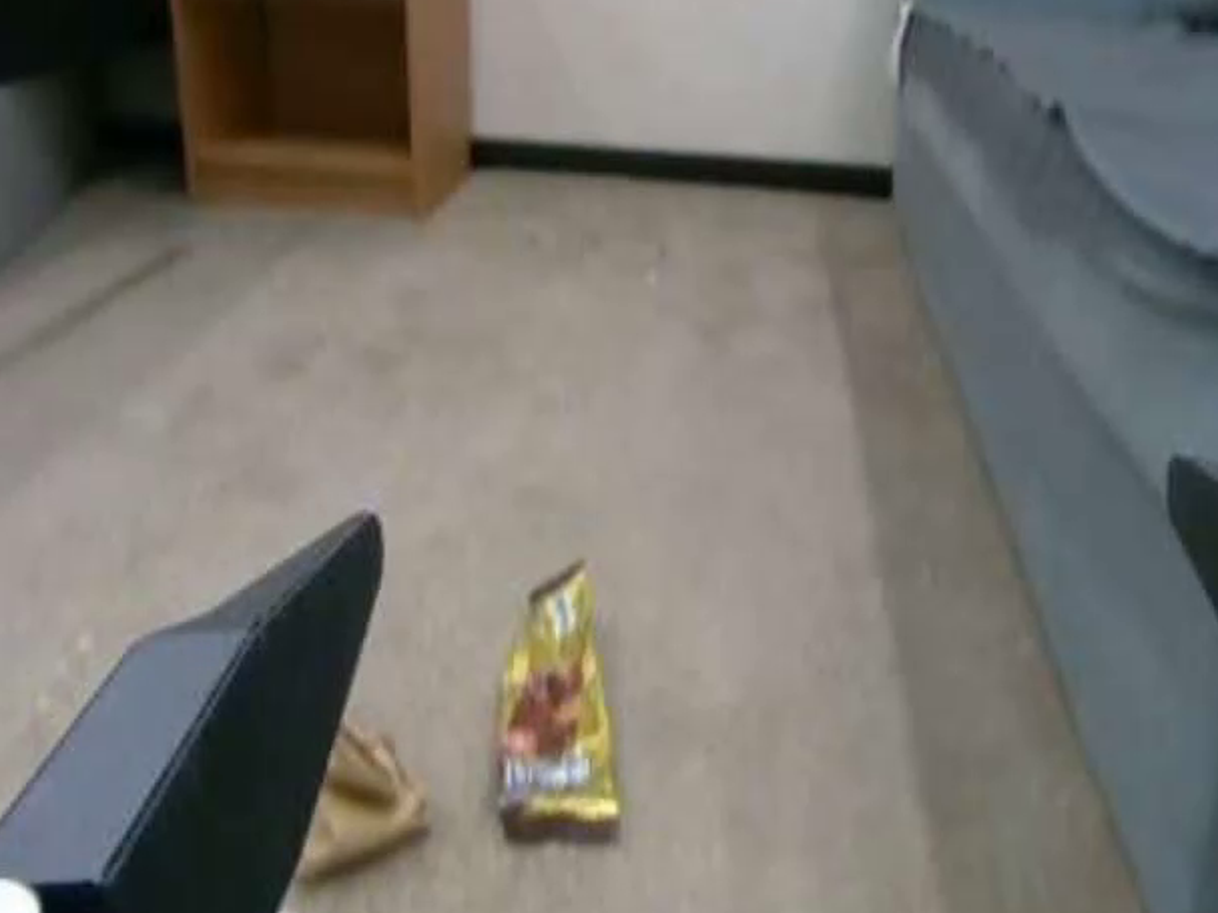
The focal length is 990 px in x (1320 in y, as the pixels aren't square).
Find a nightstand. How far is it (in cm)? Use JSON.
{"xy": [320, 23], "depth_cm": 183.7}
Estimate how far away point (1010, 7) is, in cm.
163.8
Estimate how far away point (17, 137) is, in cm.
136.9
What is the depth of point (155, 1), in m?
1.633
